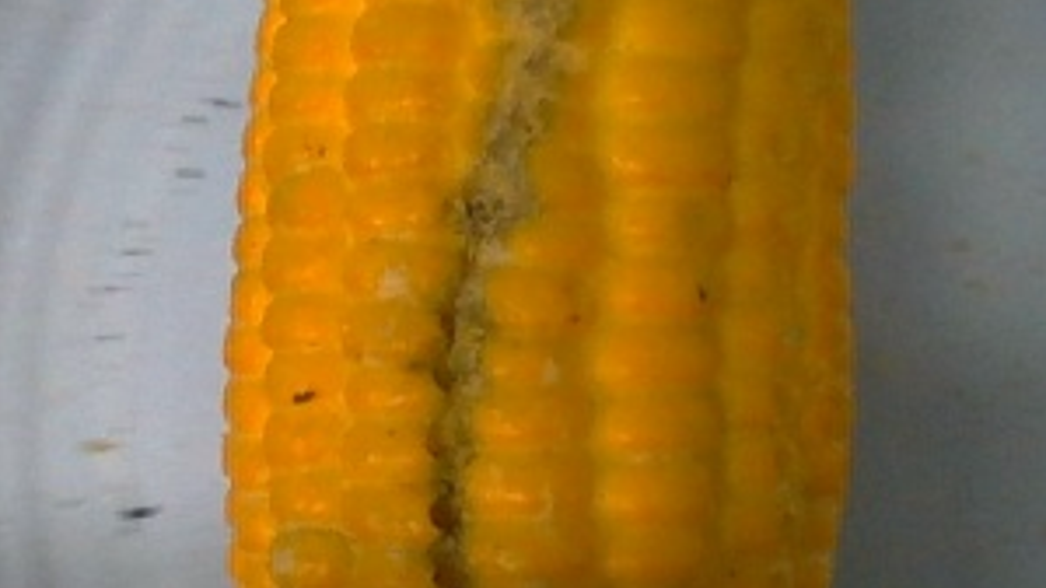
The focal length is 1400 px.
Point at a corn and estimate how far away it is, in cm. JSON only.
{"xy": [536, 453], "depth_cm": 8.5}
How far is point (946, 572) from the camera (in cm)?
13.5
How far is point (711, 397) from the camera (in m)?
0.086
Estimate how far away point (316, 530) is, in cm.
8.9
